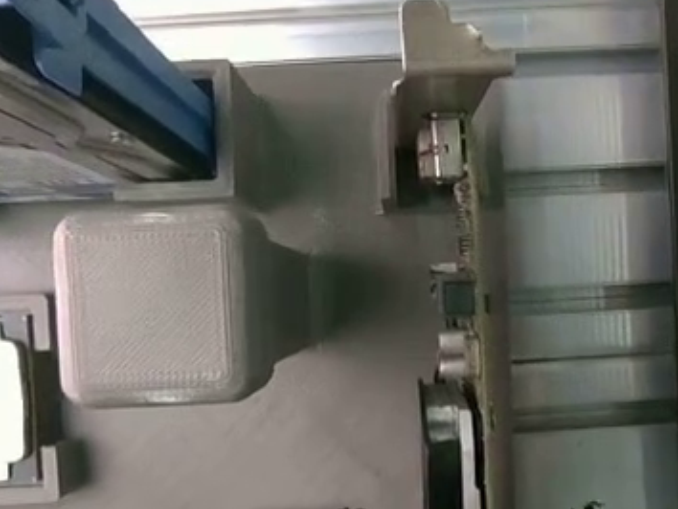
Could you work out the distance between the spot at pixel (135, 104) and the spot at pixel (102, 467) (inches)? Around 5.5 inches.
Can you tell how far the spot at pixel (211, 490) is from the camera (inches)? Around 9.9 inches.
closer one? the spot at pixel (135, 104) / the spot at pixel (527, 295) The spot at pixel (135, 104).
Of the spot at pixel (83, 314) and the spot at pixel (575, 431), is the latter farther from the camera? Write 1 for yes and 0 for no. 1
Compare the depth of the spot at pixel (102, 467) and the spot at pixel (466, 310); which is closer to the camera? The spot at pixel (466, 310).
